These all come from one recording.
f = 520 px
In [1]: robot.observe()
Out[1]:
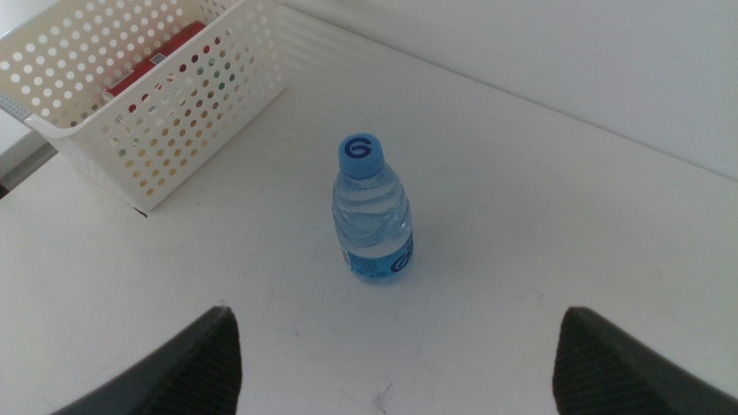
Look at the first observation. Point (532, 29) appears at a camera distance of 0.521 m.
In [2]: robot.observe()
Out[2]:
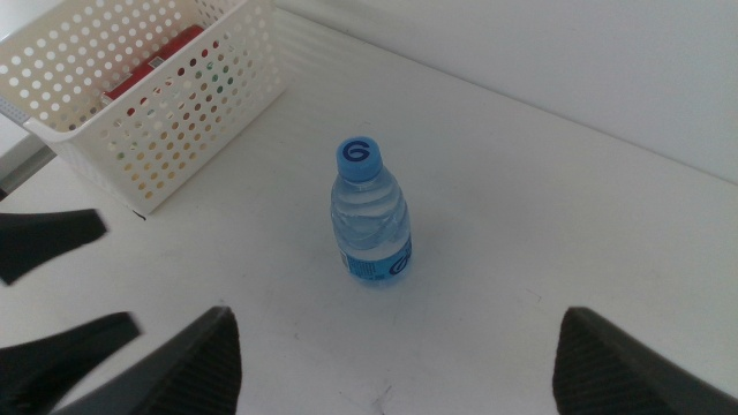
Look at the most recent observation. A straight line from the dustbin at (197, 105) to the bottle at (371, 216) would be 0.252 m long.
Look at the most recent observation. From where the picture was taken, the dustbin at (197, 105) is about 0.531 m away.
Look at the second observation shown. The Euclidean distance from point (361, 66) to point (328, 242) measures 0.262 m.
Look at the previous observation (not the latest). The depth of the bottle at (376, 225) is 0.395 m.
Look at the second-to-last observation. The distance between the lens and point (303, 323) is 0.465 m.
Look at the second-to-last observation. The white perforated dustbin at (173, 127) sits 0.513 m from the camera.
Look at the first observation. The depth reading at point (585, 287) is 0.463 m.
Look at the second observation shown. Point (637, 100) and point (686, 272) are 0.168 m apart.
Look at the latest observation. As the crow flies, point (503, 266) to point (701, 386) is 0.409 m.
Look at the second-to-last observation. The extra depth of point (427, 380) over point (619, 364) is 0.336 m.
